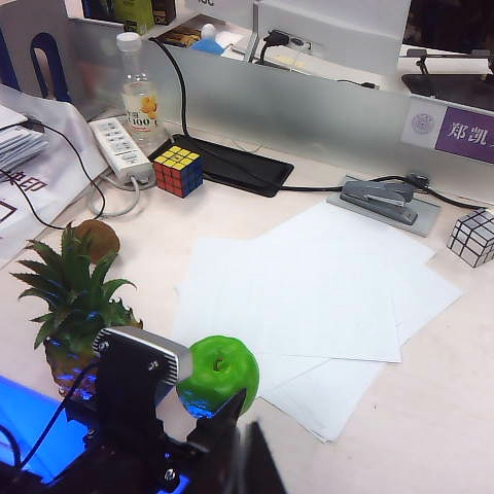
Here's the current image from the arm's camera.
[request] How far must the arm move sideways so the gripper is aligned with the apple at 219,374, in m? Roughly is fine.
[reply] 0.06 meters left, more or less.
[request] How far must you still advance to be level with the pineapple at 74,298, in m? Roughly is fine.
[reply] 0.26 meters forward.
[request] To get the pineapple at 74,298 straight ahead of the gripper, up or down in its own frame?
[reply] It's down.
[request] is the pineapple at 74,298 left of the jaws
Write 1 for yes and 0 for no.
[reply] 1
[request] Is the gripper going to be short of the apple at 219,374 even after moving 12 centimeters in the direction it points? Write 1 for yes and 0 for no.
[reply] 1
